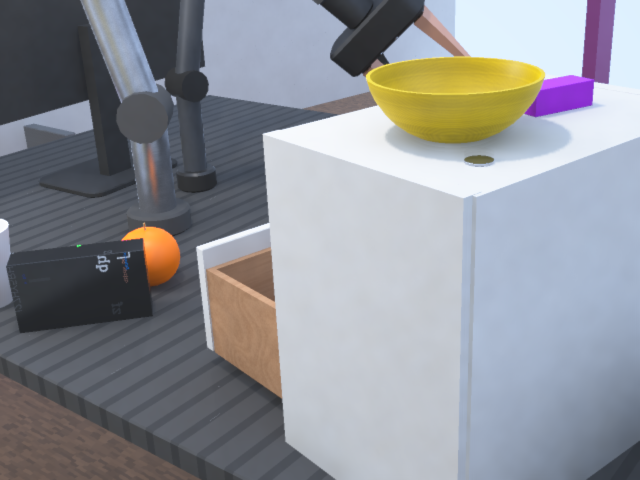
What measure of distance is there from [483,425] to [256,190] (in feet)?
3.024

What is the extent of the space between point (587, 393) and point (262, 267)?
0.383 meters

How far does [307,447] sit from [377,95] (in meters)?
0.336

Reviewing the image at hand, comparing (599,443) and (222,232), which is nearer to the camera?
(599,443)

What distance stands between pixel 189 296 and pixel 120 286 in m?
0.103

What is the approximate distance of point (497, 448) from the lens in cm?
63.3

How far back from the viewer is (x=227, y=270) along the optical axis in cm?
90.6

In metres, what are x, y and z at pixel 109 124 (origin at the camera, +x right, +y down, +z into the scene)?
(-0.381, -0.209, 1.534)

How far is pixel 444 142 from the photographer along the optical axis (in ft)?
2.106

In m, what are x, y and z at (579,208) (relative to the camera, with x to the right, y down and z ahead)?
(0.187, -0.023, 0.612)

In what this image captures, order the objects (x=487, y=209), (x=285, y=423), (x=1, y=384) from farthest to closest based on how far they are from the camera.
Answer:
(x=1, y=384) > (x=285, y=423) > (x=487, y=209)

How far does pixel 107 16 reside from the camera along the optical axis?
3.869 feet

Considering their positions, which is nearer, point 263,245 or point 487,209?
point 487,209

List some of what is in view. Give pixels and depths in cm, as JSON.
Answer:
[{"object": "coin", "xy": [479, 161], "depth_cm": 59.3}, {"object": "monitor", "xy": [74, 72], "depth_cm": 148.1}]

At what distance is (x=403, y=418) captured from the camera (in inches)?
25.51

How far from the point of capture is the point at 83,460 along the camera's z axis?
86.57 inches

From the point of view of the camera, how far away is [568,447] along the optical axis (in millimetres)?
702

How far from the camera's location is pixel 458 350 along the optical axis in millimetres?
576
